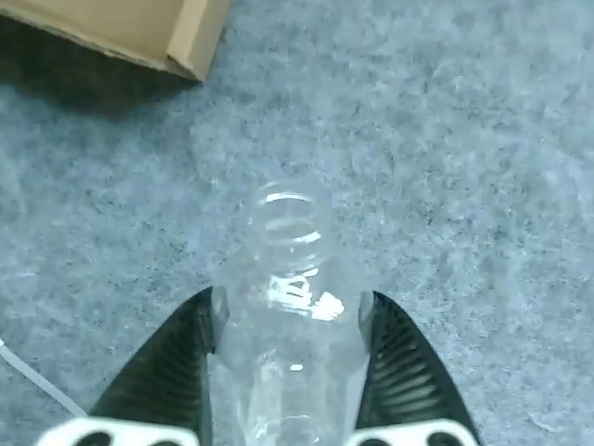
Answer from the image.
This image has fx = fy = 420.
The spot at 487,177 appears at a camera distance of 16.2 centimeters.
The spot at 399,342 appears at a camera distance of 10.1 centimeters.
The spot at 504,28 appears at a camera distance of 15.3 centimeters.
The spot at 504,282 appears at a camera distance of 17.0 centimeters.
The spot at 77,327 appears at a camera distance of 16.3 centimeters.
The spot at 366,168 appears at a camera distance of 15.7 centimeters.
